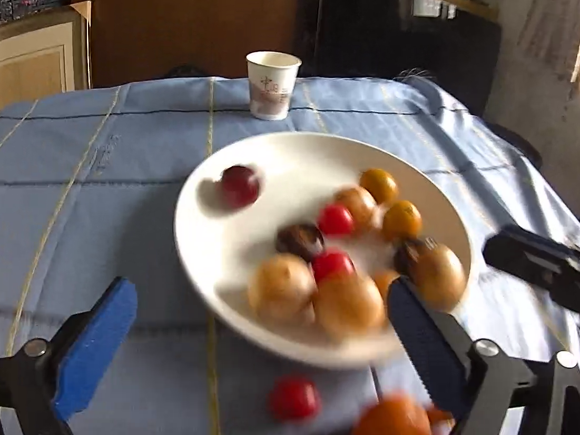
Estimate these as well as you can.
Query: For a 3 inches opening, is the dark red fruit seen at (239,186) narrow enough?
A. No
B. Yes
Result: B
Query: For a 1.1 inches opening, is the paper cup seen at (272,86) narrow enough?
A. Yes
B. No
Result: B
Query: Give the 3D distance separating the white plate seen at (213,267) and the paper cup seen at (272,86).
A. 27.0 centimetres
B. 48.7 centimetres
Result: A
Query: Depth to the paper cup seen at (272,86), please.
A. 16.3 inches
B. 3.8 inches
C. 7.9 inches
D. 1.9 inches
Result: A
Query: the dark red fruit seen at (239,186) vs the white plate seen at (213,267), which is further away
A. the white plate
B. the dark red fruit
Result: B
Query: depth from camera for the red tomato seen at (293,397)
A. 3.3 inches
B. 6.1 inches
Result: B
